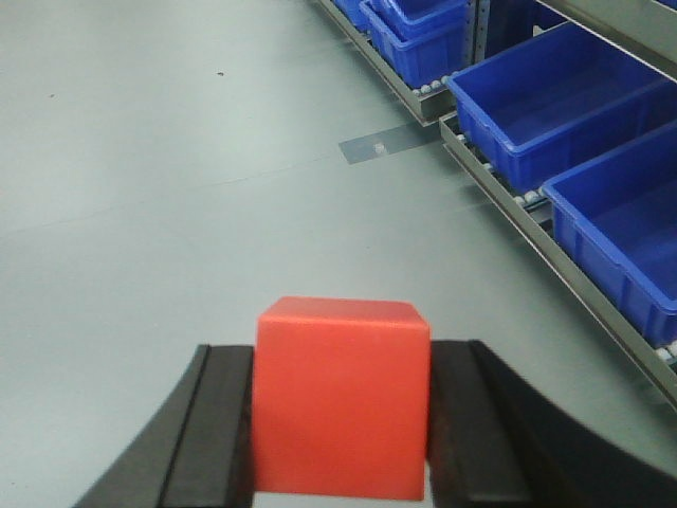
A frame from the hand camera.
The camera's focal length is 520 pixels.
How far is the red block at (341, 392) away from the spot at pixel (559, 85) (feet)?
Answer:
4.5 ft
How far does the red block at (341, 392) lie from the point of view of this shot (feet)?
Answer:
0.3 ft
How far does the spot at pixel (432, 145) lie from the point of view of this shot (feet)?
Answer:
5.6 ft
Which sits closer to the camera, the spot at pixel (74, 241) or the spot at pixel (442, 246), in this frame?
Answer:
The spot at pixel (442, 246)
